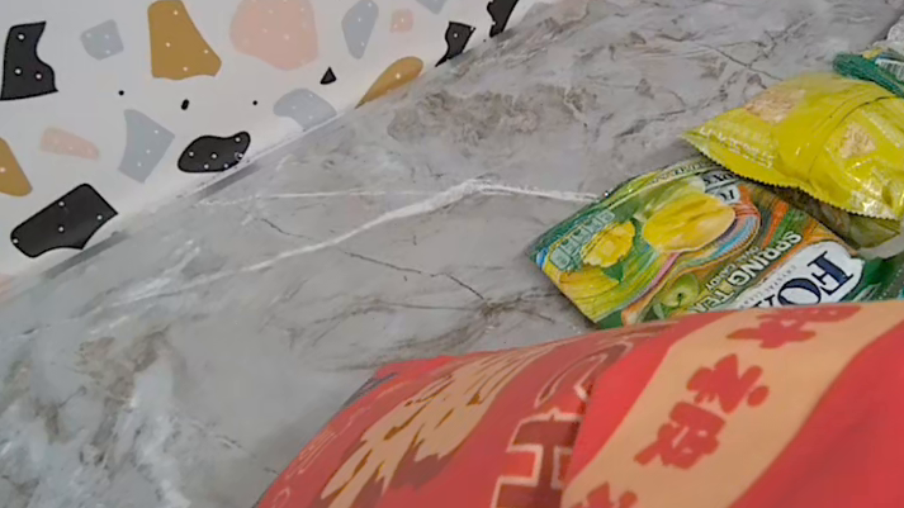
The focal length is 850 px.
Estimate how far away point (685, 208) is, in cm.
46.2
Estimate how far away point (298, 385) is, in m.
0.433
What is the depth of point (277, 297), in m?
0.474
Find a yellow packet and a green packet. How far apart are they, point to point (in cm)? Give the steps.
Yellow packet: pixel (829, 138), depth ≈ 46.2 cm
Green packet: pixel (685, 243), depth ≈ 44.7 cm
Offset in the image plane ≈ 9.7 cm
Depth offset = 46.2 - 44.7 = 1.5 cm
Total distance = √(offset in the image plane² + depth offset²) = √(9.7² + 1.5²) = 9.8 cm
